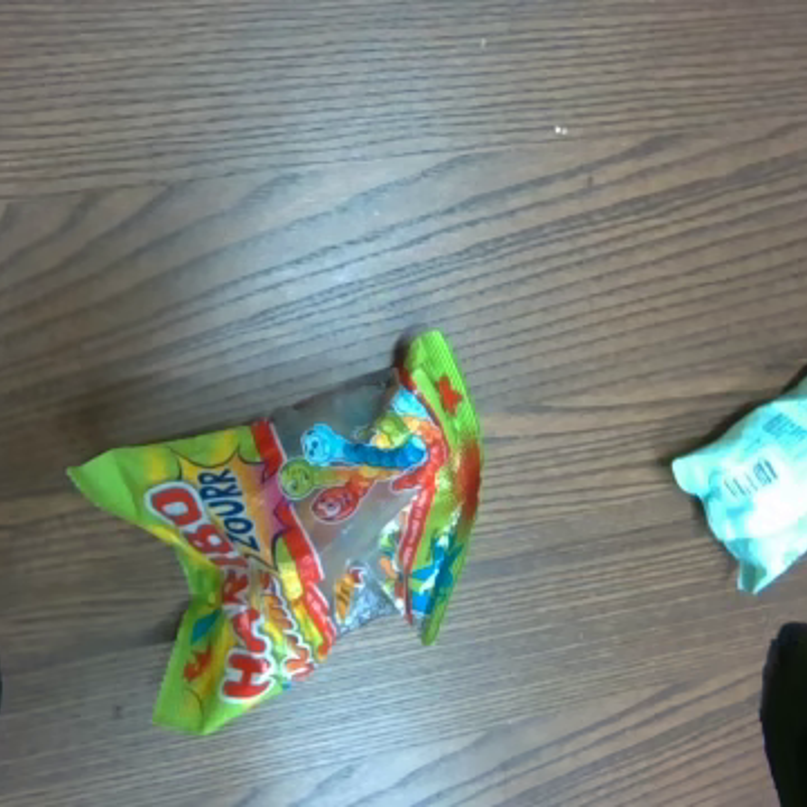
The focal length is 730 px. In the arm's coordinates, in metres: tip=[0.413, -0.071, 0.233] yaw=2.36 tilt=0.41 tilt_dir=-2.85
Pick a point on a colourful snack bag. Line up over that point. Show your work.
Colourful snack bag: at (310, 505)
Where the gripper would land: (267, 438)
Gap right in the picture: about 0.016 m
Gap up in the picture: about -0.025 m
Picture right, in the arm's axes = (cos(yaw), sin(yaw)) = (cos(2.36), sin(2.36)) = (-0.710, 0.704)
Picture up, in the arm's axes = (-sin(yaw), cos(yaw)) = (-0.704, -0.710)
Move = gap right * picture right + gap up * picture up = 0.016 * (-0.710, 0.704) + (-0.025) * (-0.704, -0.710) = (0.006, 0.029) m
Target = tip + move = (0.413, -0.071) + (0.006, 0.029) = (0.419, -0.042) m
Length of the move = sqrt(0.006^2 + 0.029^2) = 0.030 m
Lined up to begin with (within 0.02 m)? 0.030 >= 0.02, so no
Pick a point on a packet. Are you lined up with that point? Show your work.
Packet: at (787, 474)
Where the gripper would land: (267, 438)
Gap right in the picture: about 0.253 m
Gap up in the picture: about -0.025 m
Picture right, in the arm's axes = (cos(yaw), sin(yaw)) = (cos(2.36), sin(2.36)) = (-0.710, 0.704)
Picture up, in the arm's axes = (-sin(yaw), cos(yaw)) = (-0.704, -0.710)
Move = gap right * picture right + gap up * picture up = 0.253 * (-0.710, 0.704) + (-0.025) * (-0.704, -0.710) = (-0.162, 0.196) m
Target = tip + move = (0.413, -0.071) + (-0.162, 0.196) = (0.251, 0.125) m
Length of the move = sqrt((-0.162)^2 + 0.196^2) = 0.254 m
Lined up (within 0.02 m)? 0.254 >= 0.02, so no
